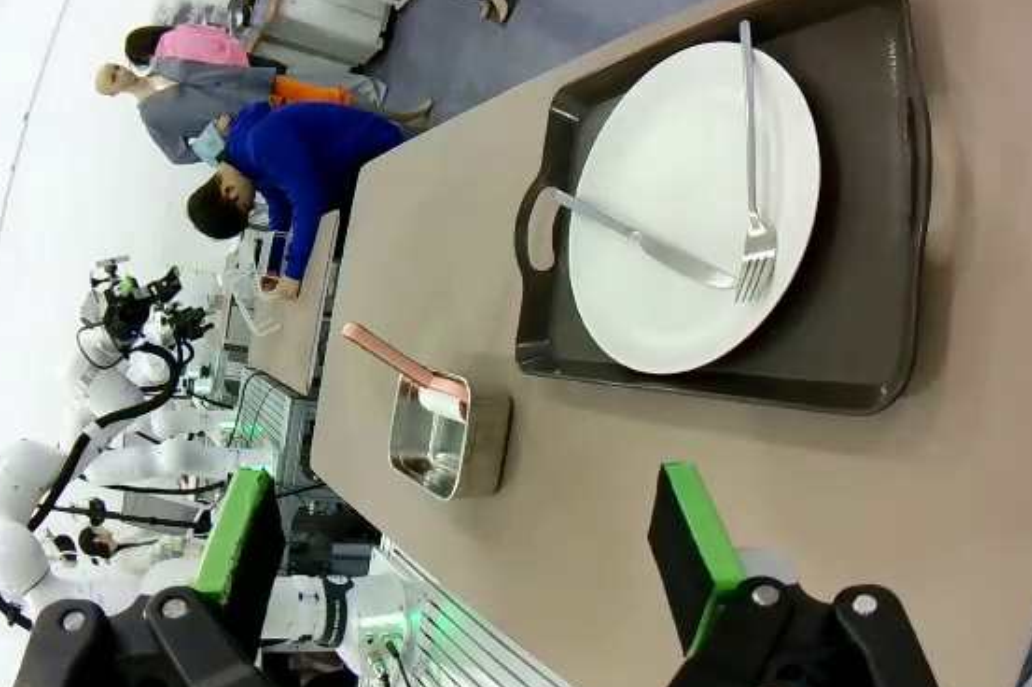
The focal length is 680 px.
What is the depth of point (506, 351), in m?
0.712
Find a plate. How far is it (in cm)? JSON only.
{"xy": [667, 165], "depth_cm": 53.0}
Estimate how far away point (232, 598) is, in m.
0.102
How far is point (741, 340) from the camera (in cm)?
41.4
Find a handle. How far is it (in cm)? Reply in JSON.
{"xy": [422, 376], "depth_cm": 70.6}
